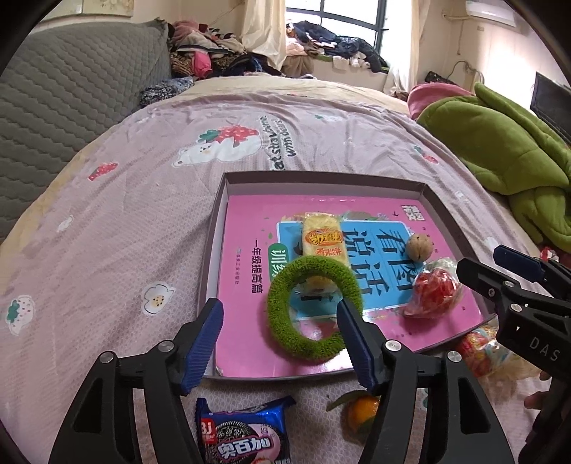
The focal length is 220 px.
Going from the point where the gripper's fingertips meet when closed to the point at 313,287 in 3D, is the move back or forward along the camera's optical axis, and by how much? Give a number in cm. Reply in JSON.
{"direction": "forward", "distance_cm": 4.4}

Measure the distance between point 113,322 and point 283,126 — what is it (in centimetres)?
44.8

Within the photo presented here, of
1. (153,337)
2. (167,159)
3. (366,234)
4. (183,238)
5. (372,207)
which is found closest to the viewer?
(153,337)

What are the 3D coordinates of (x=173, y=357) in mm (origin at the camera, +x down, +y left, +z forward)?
(42, 41, 68)

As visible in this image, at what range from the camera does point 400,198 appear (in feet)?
0.949

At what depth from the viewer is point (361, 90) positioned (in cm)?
105.3

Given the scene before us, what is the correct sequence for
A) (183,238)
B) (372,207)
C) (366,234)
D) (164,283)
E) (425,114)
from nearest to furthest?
(164,283), (183,238), (366,234), (372,207), (425,114)

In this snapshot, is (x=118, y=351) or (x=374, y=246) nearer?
(x=118, y=351)

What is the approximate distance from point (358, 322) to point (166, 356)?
0.080 m

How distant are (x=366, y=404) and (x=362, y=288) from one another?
0.352 feet

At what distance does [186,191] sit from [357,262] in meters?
0.226

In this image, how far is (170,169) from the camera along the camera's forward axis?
0.299 meters

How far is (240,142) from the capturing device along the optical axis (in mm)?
362

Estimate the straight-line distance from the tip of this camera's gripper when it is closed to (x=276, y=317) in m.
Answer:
0.029

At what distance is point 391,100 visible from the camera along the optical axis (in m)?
0.956

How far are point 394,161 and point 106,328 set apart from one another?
503mm

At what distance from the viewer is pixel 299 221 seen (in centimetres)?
24.6

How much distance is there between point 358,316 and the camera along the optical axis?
94 millimetres

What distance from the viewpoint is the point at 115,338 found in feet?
0.446

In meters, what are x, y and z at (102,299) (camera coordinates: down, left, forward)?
(0.053, 0.174, 0.156)

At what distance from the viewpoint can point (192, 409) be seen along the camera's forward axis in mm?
118

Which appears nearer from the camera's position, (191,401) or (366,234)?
(191,401)

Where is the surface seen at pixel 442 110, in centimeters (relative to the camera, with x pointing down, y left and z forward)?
(-42.7, -50.8, 46.0)

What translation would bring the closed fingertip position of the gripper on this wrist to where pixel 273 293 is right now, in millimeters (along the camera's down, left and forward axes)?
(1, 6, 30)

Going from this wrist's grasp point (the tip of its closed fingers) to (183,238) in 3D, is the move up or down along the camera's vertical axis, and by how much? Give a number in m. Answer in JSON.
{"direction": "up", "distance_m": 0.041}

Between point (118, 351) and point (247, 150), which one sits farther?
point (247, 150)

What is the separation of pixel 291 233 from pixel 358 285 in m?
0.104
